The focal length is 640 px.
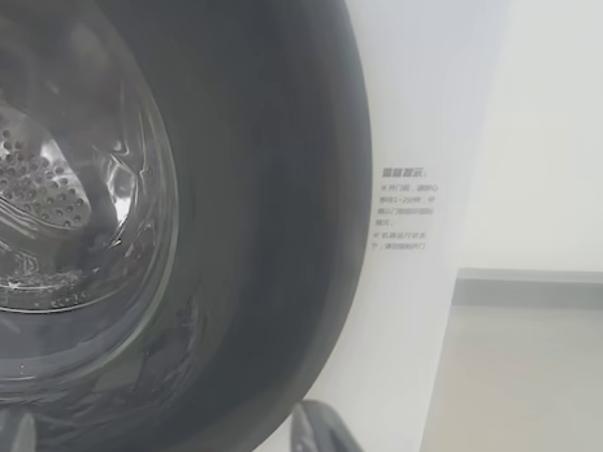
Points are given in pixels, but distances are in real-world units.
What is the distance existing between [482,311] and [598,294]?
18.8 cm

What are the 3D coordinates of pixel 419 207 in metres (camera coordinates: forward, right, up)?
(0.361, 0.058, 0.008)

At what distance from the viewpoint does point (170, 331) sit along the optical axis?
0.378 metres

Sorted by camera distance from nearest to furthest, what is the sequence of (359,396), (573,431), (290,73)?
(290,73), (359,396), (573,431)

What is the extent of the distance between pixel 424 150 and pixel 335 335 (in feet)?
0.328

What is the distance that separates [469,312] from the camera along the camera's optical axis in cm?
108.3

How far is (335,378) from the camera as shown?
40.8 cm

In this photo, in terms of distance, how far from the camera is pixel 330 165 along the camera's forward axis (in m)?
0.310

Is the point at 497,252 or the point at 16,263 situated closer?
the point at 16,263

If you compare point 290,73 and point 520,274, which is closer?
point 290,73

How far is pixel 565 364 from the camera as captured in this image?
974mm

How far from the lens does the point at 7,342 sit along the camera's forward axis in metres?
0.419

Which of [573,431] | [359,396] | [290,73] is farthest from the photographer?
[573,431]

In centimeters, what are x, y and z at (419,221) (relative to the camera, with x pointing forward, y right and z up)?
(36.4, 5.9, 0.1)

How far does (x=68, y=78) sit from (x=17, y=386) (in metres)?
0.207

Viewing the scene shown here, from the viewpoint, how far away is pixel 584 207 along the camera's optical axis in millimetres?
1045

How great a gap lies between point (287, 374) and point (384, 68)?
158 millimetres

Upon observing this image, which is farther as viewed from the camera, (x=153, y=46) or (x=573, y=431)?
(x=573, y=431)

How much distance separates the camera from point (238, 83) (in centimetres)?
30.9

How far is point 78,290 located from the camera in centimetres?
41.9

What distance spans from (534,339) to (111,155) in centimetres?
82.2

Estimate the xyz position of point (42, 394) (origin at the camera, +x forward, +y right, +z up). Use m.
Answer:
(0.407, -0.176, -0.112)

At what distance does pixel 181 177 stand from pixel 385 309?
14.0cm
